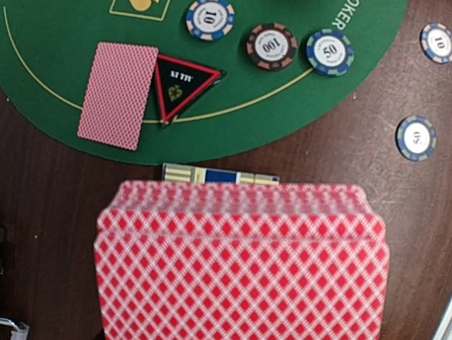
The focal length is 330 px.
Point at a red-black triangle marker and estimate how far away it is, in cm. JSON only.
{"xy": [182, 79], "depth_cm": 26.0}
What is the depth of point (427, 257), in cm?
26.1
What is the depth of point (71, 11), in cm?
27.8
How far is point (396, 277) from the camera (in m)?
0.26
